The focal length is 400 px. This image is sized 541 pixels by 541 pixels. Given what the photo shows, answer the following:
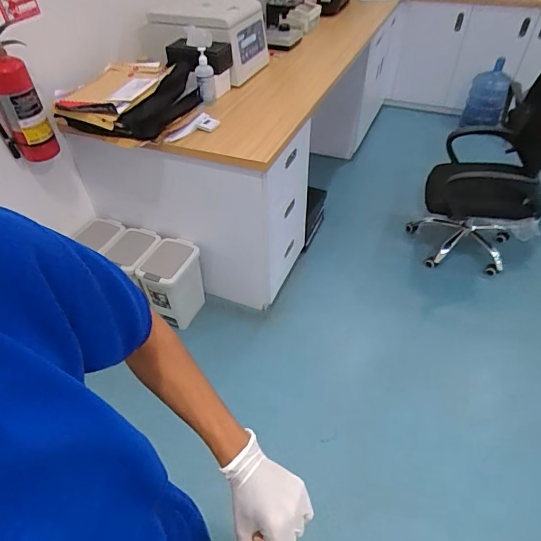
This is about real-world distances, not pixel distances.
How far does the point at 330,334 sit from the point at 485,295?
2.412 ft

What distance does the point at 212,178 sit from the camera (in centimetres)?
151.9

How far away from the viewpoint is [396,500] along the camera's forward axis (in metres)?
1.272

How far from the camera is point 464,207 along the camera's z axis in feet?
5.777

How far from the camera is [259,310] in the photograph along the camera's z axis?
1.847 m

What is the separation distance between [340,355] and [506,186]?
95.5cm

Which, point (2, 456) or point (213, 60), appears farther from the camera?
point (213, 60)

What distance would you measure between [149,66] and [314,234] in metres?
1.046

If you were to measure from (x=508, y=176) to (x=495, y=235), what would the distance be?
46.0 centimetres

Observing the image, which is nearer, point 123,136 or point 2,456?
point 2,456

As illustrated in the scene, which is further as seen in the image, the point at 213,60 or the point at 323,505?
the point at 213,60

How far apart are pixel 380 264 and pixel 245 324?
0.764 m

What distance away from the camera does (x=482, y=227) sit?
1.986 m

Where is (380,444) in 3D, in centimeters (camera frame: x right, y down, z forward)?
(39.2, 61.9, 143.3)

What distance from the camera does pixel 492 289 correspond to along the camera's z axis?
1.906 m

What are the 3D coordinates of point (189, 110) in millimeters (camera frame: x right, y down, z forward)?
(-287, -567, 1437)

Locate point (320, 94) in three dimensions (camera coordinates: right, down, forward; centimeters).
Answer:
(19.4, -68.7, 160.4)

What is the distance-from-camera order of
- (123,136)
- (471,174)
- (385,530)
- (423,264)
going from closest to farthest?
(385,530) → (123,136) → (471,174) → (423,264)

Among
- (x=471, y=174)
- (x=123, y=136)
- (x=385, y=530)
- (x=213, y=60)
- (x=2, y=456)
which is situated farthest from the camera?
(x=471, y=174)

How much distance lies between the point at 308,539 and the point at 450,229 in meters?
1.506

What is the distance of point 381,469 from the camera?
1.367 metres

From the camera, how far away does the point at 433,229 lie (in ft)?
6.763

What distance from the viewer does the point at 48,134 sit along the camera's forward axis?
1.326m
